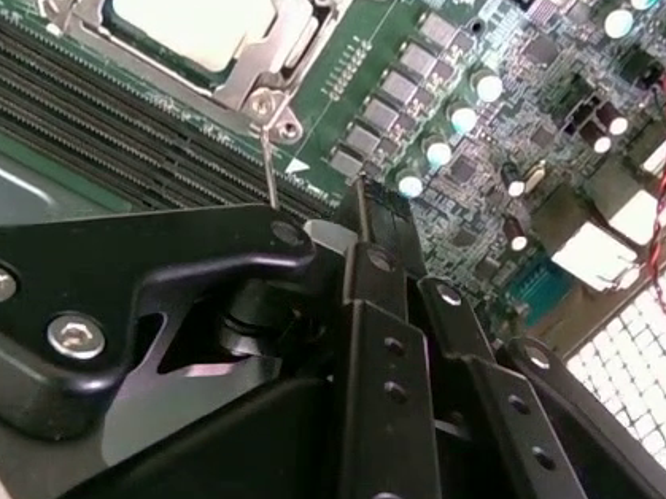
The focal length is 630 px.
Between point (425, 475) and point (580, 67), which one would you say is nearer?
point (425, 475)

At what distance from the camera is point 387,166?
21.9cm

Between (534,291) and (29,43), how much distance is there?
193mm

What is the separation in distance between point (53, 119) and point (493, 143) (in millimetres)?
149

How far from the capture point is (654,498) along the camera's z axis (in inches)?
3.64

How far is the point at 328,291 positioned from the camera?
4.56 inches

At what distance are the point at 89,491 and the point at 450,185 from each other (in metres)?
0.181

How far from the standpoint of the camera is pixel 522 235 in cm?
21.9

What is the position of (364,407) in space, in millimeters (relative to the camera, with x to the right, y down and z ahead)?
(4, 20, 78)

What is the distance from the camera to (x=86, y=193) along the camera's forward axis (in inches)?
8.97

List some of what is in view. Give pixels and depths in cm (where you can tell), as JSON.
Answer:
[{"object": "cpu cover", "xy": [298, 27], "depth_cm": 19.0}, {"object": "thin wire locking lever", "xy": [269, 166]}]

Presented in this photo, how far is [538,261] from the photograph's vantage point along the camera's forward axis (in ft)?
0.767

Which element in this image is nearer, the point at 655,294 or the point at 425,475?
the point at 425,475

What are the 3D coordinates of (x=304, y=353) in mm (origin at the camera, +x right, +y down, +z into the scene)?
(-5, 18, 109)

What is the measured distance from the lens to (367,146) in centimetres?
20.8

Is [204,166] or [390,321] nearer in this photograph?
[390,321]

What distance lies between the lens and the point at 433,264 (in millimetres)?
239

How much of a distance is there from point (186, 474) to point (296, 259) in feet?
0.164
